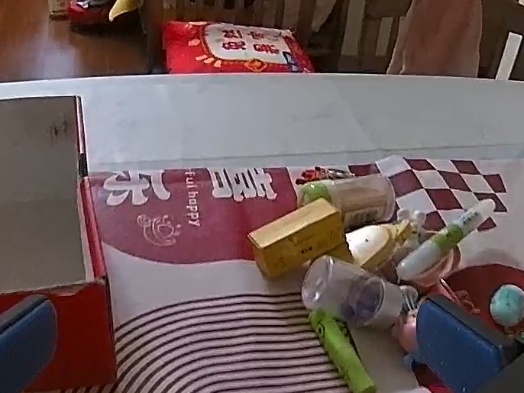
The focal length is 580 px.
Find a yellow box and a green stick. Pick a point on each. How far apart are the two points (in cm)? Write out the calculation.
Yellow box: pixel (296, 239), depth: about 44.3 cm
Green stick: pixel (342, 354), depth: about 38.0 cm
Gap across the image: about 7.9 cm
Depth gap = 44.3 - 38.0 = 6.3 cm
Total distance = sqrt(gap across the image^2 + depth gap^2) = sqrt(7.9^2 + 6.3^2) = 10.1 cm
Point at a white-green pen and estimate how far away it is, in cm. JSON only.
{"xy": [445, 243], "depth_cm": 45.1}
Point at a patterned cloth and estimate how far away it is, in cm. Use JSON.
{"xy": [244, 388], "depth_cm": 36.7}
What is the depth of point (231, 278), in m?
0.454
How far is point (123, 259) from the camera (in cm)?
45.9
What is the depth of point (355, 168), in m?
0.594
